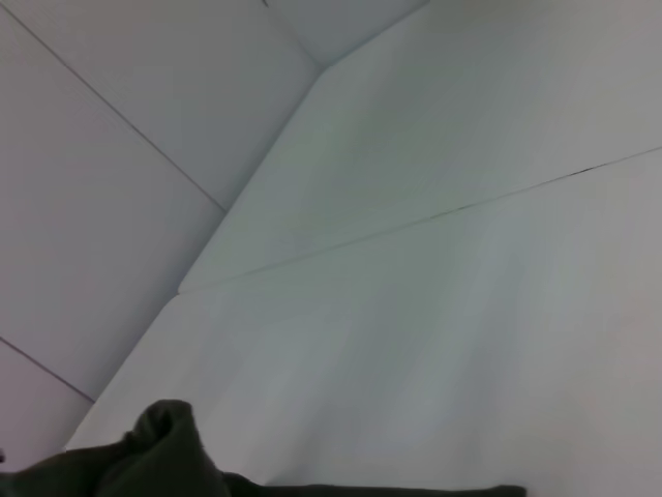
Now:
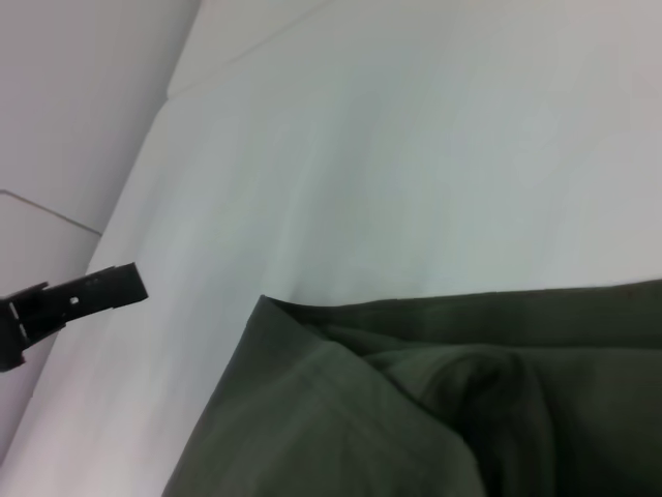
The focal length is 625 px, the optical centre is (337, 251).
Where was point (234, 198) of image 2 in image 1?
[219, 388]
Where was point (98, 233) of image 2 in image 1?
[92, 400]
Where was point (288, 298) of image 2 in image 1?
[248, 479]
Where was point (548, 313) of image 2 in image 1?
out of view
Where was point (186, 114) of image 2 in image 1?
[191, 310]
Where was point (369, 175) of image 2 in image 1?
[325, 388]
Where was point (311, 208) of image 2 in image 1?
[279, 407]
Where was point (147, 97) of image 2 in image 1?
[160, 289]
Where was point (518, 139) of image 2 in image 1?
[424, 381]
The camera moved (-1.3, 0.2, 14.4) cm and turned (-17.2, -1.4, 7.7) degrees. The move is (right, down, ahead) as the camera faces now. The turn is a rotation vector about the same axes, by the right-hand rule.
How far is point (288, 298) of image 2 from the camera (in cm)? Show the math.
In image 1: (248, 479)
Lens distortion: small
Corrected for the turn = (248, 479) rotated by (17.2, 1.4, -7.7) degrees = (286, 290)
Disparity in y = 290 − 298 = -8 px, too small to triangulate
Estimated depth ≈ 40.6 cm
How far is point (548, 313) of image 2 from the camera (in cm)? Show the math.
In image 1: out of view, so can't triangulate
Estimated depth ≈ 24.0 cm
